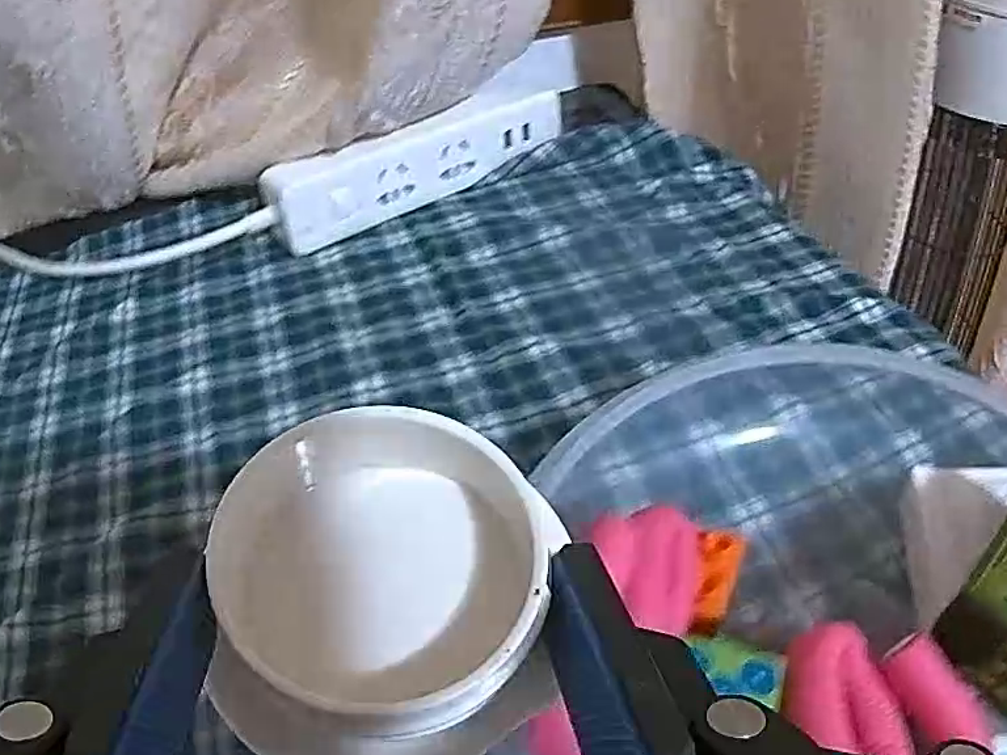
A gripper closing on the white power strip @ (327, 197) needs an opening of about 47 millimetres.
